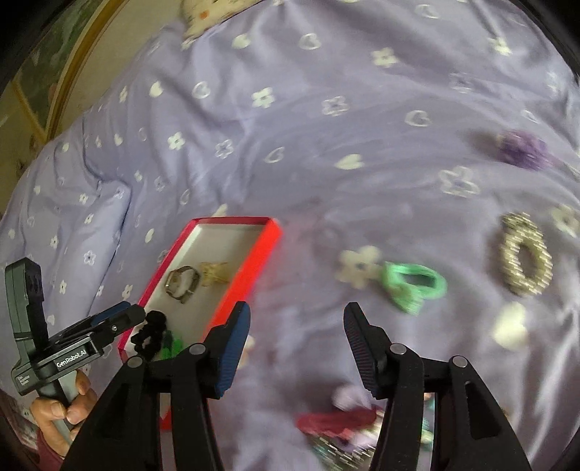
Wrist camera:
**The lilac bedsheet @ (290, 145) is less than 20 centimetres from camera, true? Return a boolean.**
false

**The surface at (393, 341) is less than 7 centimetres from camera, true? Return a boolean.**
false

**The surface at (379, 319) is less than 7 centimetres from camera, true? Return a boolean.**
false

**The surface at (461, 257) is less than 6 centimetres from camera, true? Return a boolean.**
false

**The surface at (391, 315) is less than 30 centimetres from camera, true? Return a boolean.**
true

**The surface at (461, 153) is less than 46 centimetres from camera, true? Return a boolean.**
true

